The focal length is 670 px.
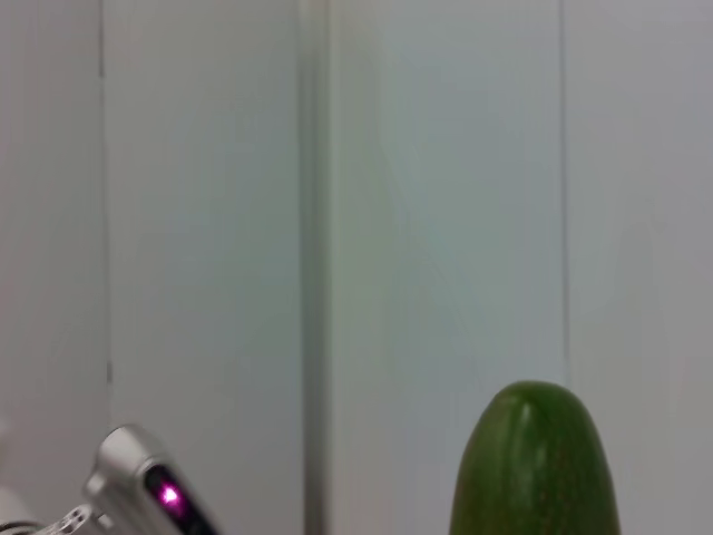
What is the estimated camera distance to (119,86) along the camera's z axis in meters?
1.256

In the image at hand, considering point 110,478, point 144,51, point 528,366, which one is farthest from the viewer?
point 144,51

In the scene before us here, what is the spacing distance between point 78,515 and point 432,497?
440 mm

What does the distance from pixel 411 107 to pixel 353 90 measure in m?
0.195

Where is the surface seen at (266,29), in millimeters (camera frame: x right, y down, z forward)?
(-175, -432, 1220)

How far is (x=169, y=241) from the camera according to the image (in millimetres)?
1290

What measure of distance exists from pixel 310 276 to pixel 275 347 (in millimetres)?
153

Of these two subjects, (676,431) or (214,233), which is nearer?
(676,431)

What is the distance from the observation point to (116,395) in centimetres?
131.6

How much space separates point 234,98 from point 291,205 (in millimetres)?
220

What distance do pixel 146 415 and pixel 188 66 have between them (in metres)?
0.668

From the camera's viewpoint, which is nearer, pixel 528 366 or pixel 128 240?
pixel 528 366

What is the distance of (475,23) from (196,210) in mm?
791

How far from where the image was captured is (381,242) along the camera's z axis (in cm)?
86.9

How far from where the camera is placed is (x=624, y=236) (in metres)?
0.458

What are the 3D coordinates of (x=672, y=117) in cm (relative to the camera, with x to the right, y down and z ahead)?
(18.8, -9.3, 41.6)

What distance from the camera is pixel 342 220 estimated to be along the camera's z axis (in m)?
1.010

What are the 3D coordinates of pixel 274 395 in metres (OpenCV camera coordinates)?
(-0.175, 0.245, 1.319)

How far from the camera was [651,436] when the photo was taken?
44.4 cm

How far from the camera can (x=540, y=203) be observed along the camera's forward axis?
54.1 centimetres

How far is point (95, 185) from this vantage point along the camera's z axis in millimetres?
1298

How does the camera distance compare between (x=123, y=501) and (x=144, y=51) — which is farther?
(x=144, y=51)

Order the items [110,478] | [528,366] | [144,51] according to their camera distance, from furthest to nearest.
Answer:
[144,51], [528,366], [110,478]
